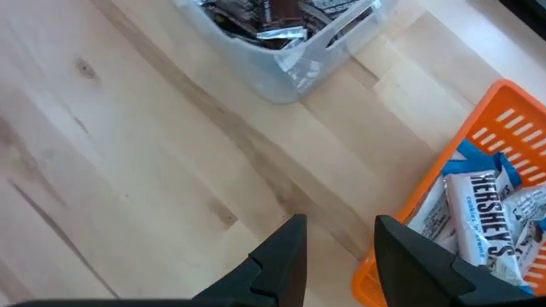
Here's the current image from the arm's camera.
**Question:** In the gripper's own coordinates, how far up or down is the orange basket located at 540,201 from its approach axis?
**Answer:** 28mm down.

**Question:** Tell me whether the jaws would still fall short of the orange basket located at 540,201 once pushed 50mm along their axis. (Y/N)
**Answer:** Y.

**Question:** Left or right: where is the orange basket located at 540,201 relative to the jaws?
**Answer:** Right.

